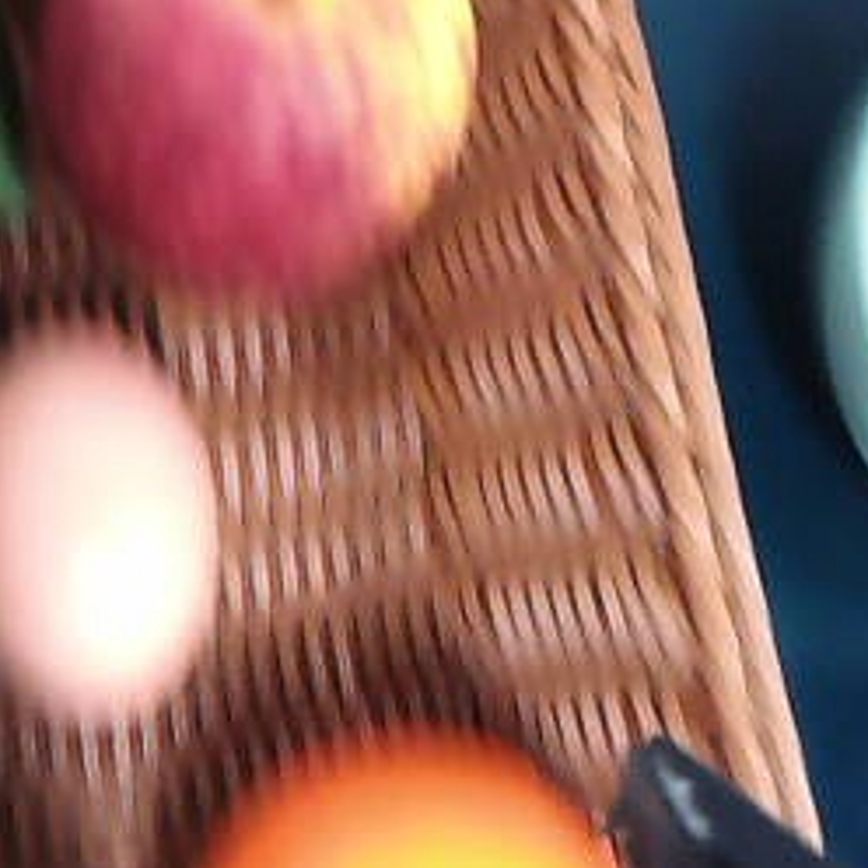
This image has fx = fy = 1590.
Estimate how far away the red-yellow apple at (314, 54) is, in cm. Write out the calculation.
Actual size ≈ 6.6 cm
Edge pixels: (43, 21), (470, 74)
Size in pixels = √((470 − 43)² + (74 − 21)²) = 430 px
Distance from the camera = focal length × actual size ÷ size in pixels = 1590 × 6.6 ÷ 430 = 24.4 cm
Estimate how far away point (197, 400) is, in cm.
29.4
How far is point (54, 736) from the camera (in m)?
0.279
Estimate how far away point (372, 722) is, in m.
0.293
